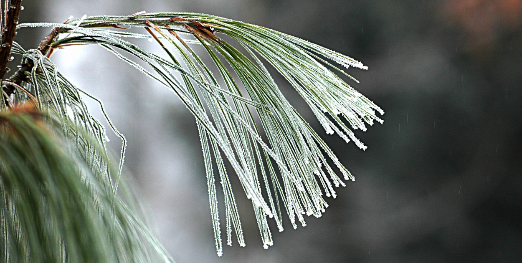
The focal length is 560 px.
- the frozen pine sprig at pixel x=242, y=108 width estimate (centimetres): 14.7
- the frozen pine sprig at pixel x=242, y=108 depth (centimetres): 39.5
